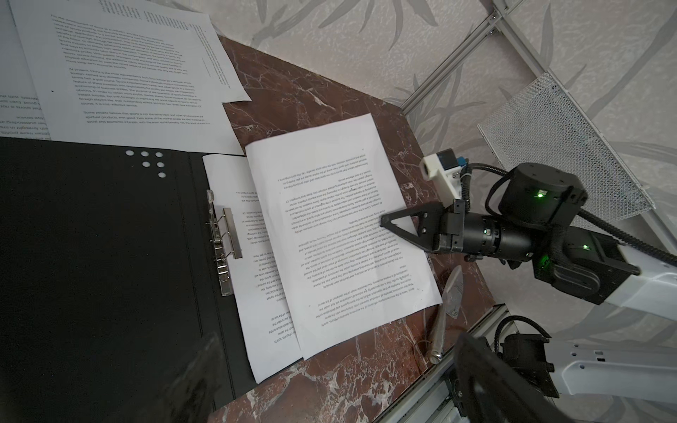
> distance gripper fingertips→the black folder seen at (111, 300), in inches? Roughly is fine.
Something like 10 inches.
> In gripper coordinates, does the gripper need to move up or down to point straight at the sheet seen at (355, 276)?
Move down.
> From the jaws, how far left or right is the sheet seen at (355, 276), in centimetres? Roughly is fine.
For the sheet seen at (355, 276): 3 centimetres right.
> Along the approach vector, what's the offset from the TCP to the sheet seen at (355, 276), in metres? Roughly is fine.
Approx. 0.21 metres.
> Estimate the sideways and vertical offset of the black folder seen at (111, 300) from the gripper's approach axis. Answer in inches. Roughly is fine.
Move 9 inches left and 4 inches down.
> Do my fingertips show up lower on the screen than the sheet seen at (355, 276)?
Yes.
